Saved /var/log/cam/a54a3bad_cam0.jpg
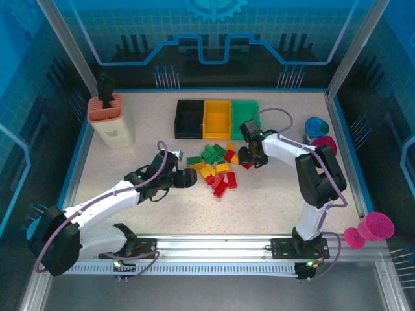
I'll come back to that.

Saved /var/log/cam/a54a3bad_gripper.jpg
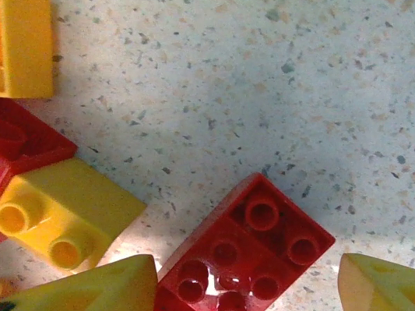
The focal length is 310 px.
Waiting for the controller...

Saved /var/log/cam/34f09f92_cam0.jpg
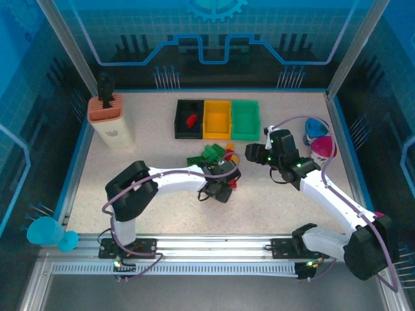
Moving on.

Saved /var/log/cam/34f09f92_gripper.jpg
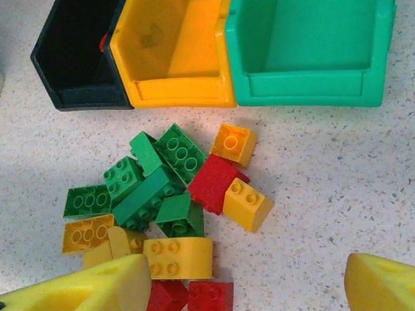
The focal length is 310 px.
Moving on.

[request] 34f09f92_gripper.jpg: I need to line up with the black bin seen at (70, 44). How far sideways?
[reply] left by 0.214 m
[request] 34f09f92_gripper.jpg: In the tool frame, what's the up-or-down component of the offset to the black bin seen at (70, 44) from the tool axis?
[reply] up by 0.031 m
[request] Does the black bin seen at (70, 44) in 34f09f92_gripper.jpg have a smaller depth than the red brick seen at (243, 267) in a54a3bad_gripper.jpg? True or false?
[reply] false
